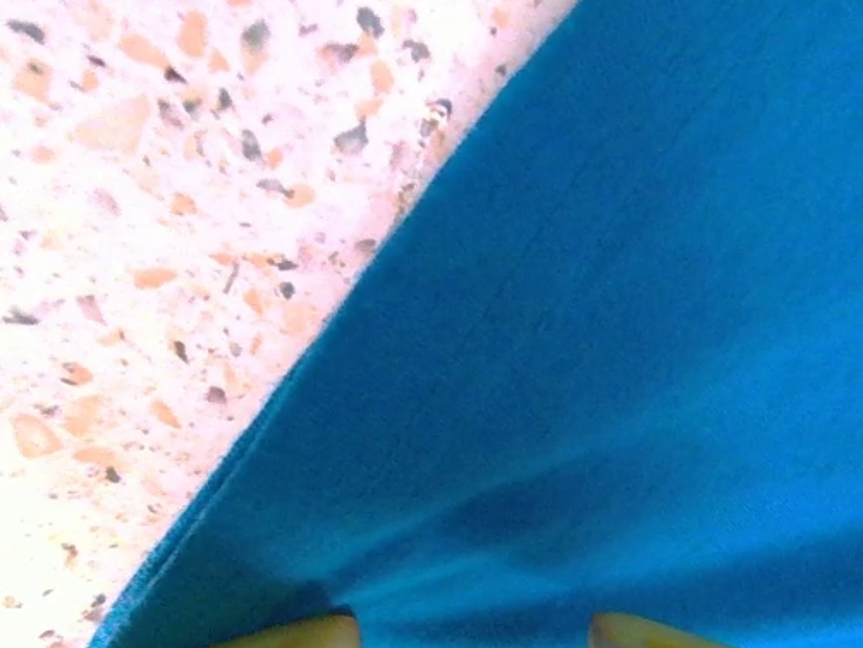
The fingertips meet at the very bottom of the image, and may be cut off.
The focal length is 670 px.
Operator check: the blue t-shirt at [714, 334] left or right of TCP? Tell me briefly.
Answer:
Right, no doubt.
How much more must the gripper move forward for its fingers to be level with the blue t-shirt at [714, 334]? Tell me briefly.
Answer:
Roughly 0.5 inches ahead of the tips.
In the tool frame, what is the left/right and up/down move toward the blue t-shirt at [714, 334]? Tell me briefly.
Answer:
Shift 1.2 inches to the right and 1.6 inches up.
